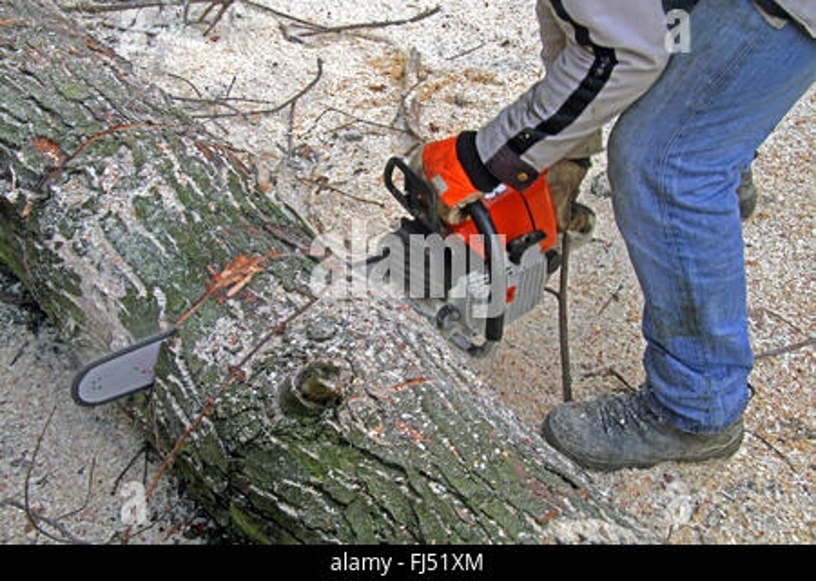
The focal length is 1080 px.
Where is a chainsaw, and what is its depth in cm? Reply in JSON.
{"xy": [423, 267], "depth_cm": 165.8}
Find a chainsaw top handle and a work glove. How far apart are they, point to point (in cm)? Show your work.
Chainsaw top handle: at (488, 260), depth ~ 157.8 cm
Work glove: at (454, 175), depth ~ 153.2 cm
Gap in the image plane ~ 13.1 cm
Depth gap = 157.8 - 153.2 = 4.6 cm
Distance = sqrt(gap in the image plane**2 + depth gap**2) = sqrt(13.1**2 + 4.6**2) = 13.9 cm
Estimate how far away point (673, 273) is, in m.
1.493
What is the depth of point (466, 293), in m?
1.643
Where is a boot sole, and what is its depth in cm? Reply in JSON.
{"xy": [641, 463], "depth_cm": 167.5}
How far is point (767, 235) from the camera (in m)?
2.081
